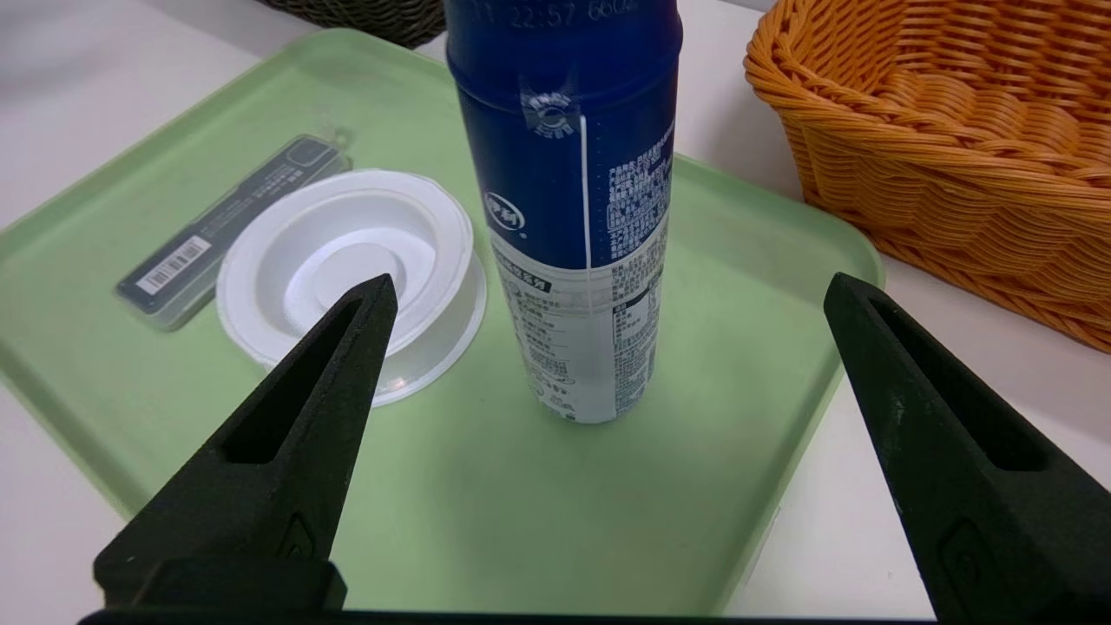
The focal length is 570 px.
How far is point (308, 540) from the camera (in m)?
0.077
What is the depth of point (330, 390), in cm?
8.5
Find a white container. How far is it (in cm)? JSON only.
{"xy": [371, 222], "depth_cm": 26.2}
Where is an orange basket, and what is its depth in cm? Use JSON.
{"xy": [939, 98], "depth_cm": 29.5}
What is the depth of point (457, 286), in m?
0.222
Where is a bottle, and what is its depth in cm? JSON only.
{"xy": [565, 63], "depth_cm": 9.4}
